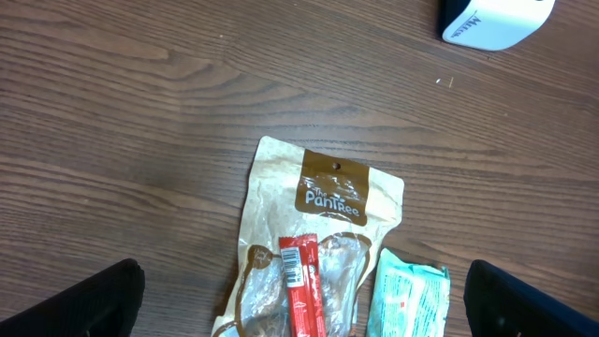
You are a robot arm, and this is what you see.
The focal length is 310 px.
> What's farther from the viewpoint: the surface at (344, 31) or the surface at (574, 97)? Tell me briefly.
The surface at (574, 97) lies farther out.
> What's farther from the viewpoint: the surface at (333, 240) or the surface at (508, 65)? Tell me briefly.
The surface at (508, 65) lies farther out.
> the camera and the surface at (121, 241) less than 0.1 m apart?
no
